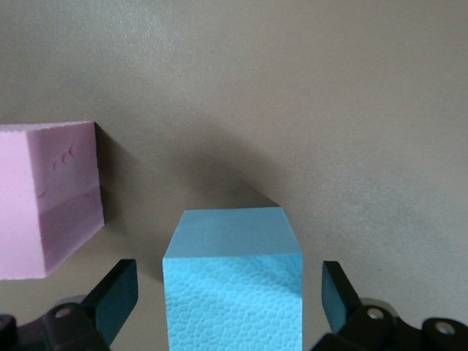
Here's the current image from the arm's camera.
1. Does nudging the light blue block seen at (x=233, y=261) toward the left edge of the picture mean closing in on the pink block seen at (x=44, y=199) sideways?
Yes.
2. If the frame stays fixed, which way must the picture move to put the pink block seen at (x=44, y=199) in the centre, left or right?
Right.
3. Taking image rows numbered from the bottom, is the row of the light blue block seen at (x=233, y=261) minus the row of the pink block seen at (x=44, y=199) negative or positive?
Negative.
4. Scanning the photo from top to bottom, which of the pink block seen at (x=44, y=199) or the light blue block seen at (x=233, y=261) would you reach last?
The light blue block.
